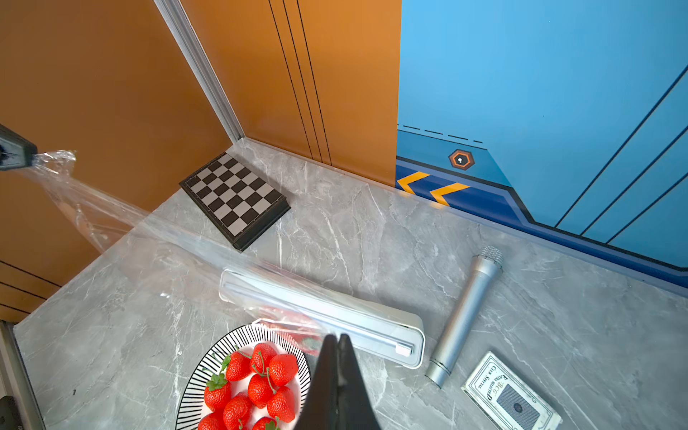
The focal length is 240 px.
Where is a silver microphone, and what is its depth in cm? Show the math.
Pixel: (486, 266)
Edges: (430, 379), (495, 247)
Apparent size = √((495 − 430)² + (379 − 247)²) = 147 px
Actual size ≈ 23.2 cm
Distance from the camera = focal length × actual size ÷ apparent size = 240 × 23.2 ÷ 147 = 37.9 cm
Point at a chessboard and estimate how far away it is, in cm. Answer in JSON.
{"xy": [235, 197], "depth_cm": 62.4}
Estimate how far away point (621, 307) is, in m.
0.38
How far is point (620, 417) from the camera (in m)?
0.31
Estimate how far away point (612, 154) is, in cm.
34.4
